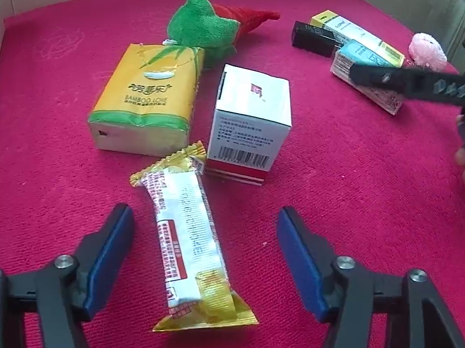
**Question:** Relative to the yellow tissue pack, is the camera's pointing error a leftward one?
**Answer:** no

**Question:** Scanning this image left to right, as in English, would you reach the yellow tissue pack before or after the centre?
**Answer:** before

